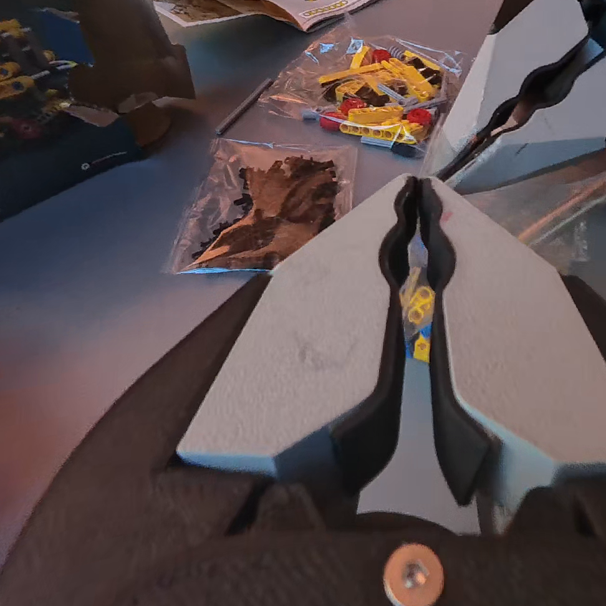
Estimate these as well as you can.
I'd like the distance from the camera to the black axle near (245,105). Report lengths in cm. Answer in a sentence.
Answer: The distance between the lens and the black axle near (245,105) is 37.2 cm.
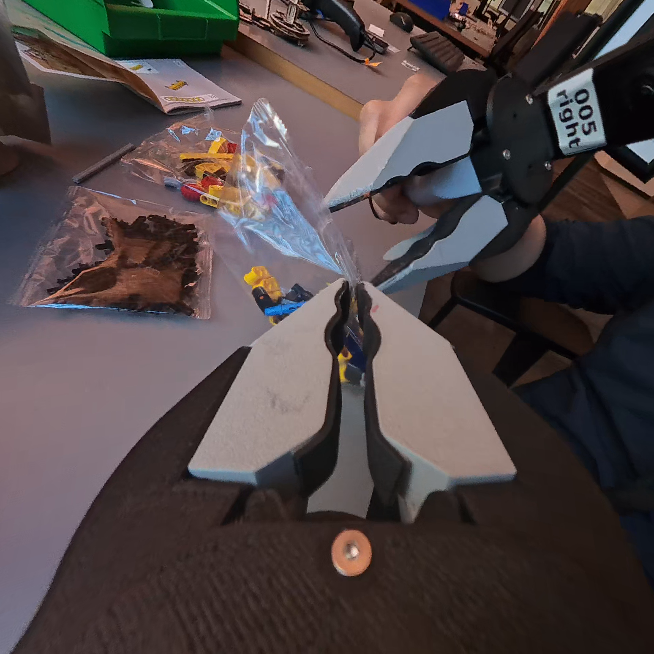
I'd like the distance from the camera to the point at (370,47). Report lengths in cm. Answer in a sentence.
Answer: The distance between the lens and the point at (370,47) is 77.8 cm.
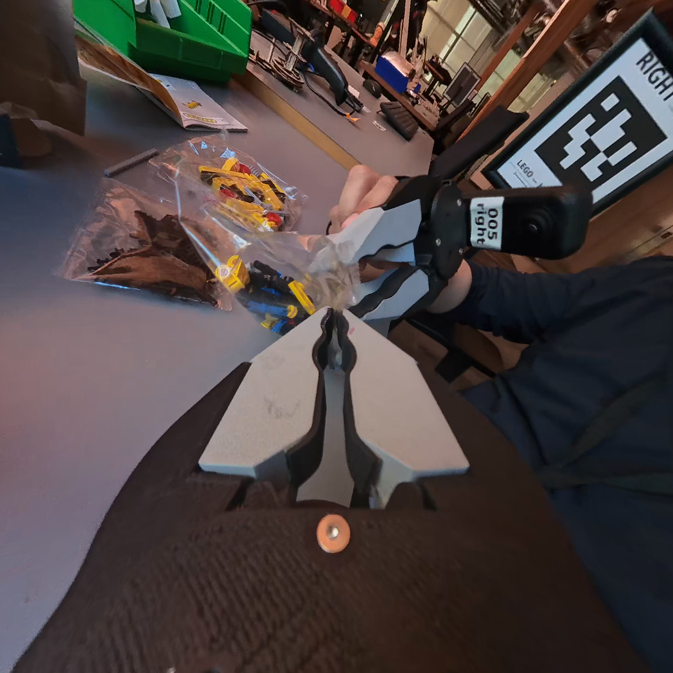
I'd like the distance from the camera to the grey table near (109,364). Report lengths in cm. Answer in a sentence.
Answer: The distance between the lens and the grey table near (109,364) is 15.7 cm.
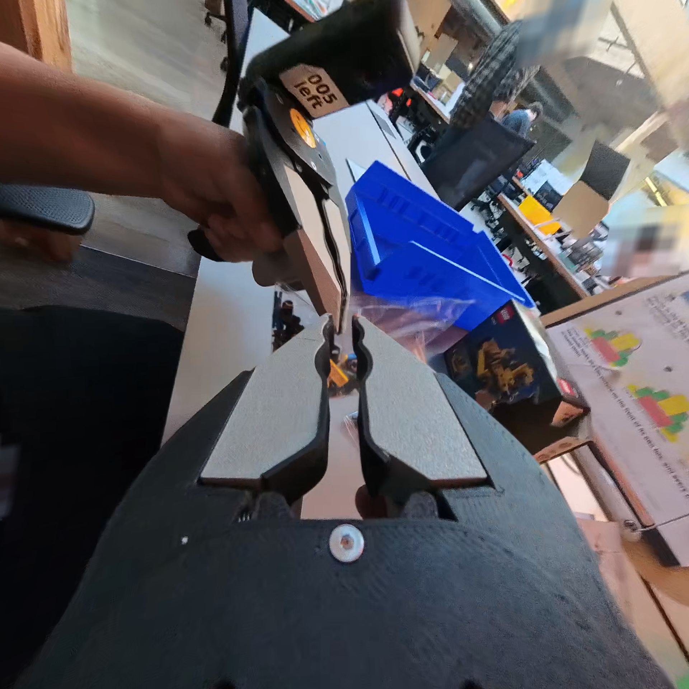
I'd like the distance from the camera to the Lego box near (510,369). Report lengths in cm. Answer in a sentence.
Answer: The distance between the lens and the Lego box near (510,369) is 32.4 cm.
